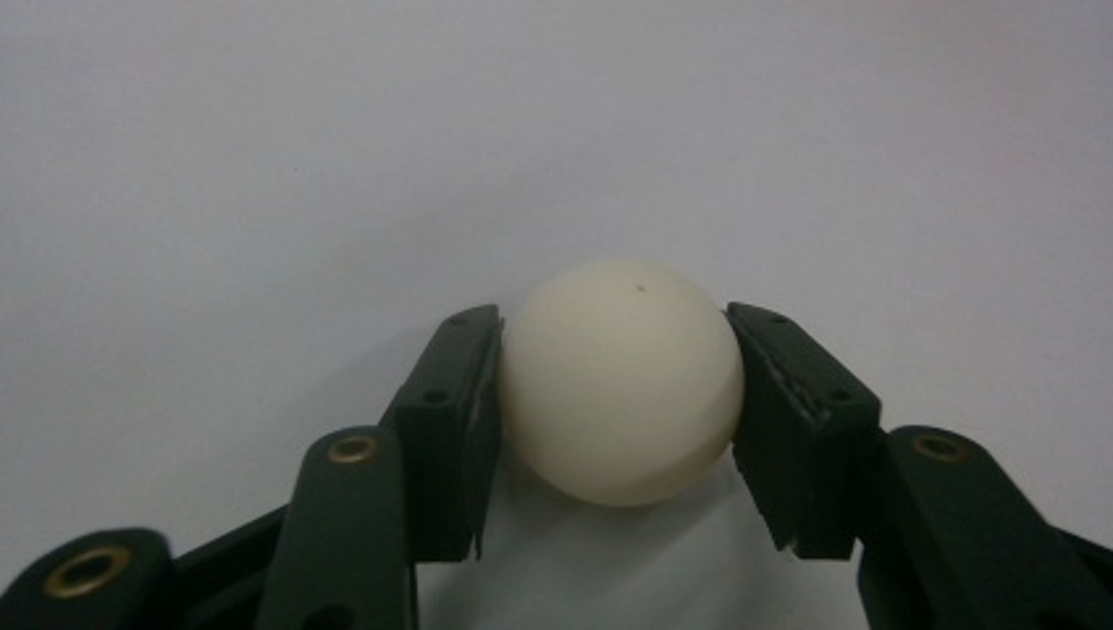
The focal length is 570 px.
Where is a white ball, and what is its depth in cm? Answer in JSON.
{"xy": [620, 366], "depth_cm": 7.4}
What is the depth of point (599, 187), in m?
0.14
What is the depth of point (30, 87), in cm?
14.0
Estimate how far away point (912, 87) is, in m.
0.19
